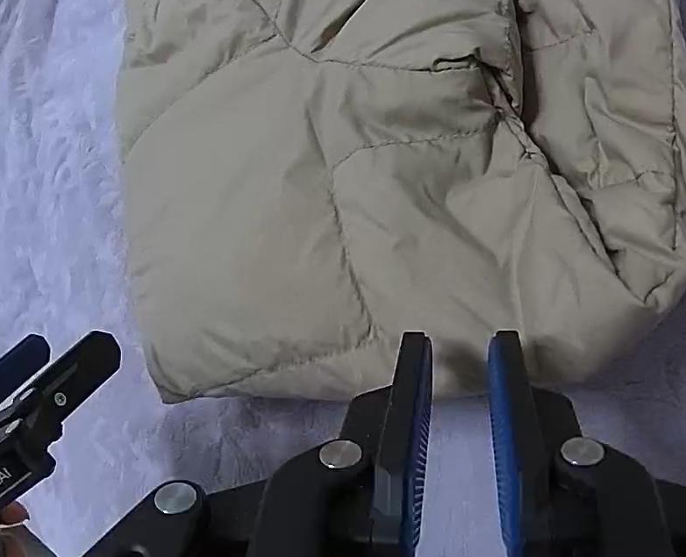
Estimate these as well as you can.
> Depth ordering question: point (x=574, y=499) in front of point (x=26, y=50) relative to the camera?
yes
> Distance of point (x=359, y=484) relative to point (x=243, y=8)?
From point (x=243, y=8) to point (x=359, y=484) it is 0.162 meters.
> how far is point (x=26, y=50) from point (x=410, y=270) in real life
Point (x=410, y=270) and point (x=26, y=50) sit about 0.717 meters from each other.
